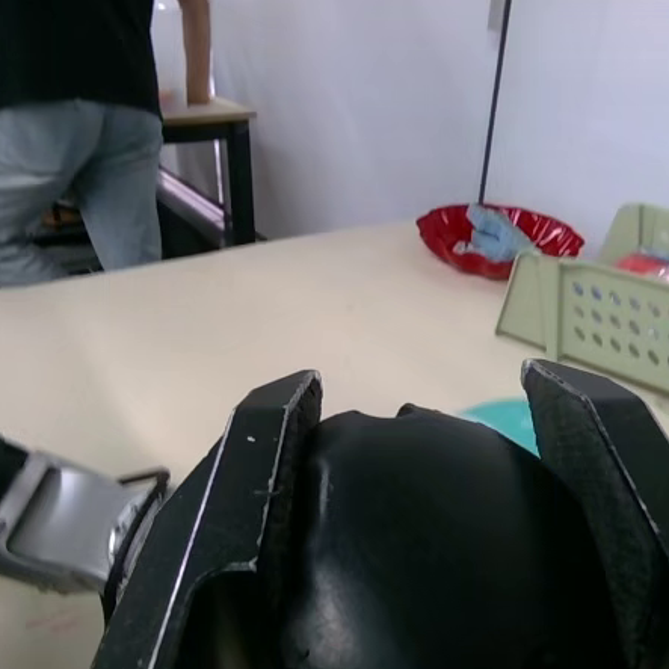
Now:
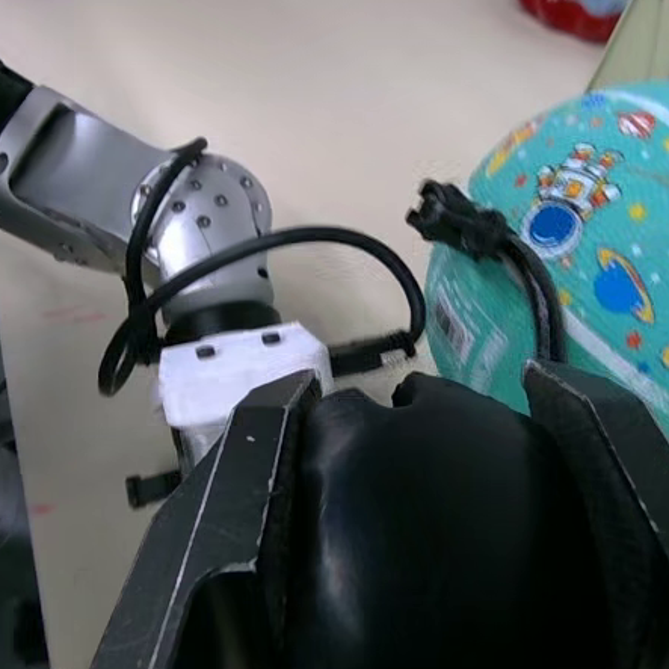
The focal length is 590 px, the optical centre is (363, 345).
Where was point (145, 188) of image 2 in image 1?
[120, 526]
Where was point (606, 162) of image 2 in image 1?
hidden
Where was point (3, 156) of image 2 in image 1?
[3, 523]
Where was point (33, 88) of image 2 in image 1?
[28, 456]
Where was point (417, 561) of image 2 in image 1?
on the gripper
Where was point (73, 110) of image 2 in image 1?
[59, 469]
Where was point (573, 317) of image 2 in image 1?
hidden
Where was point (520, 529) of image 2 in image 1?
on the gripper
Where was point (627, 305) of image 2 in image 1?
hidden
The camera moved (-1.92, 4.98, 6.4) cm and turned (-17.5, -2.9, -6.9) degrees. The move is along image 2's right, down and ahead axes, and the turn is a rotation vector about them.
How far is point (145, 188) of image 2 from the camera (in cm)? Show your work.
In image 1: (120, 526)
Lens distortion: small
Without the rotation = (120, 526) rotated by (17.5, 2.9, 6.9) degrees = (154, 313)
Disparity in y = 313 - 188 = 125 px
Pixels from centre = 313 - 345 = -32 px
Depth = (focal length × move down - pixels from centre × move ahead) / disparity = (590 × 4.98 - (-32) × 6.4) / 125 = (2938.2 - (-204.8)) / 125 = 3143 / 125 = 25.1 cm
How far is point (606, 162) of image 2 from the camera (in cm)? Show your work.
In image 1: hidden, so can't triangulate
Depth ≈ 19.5 cm
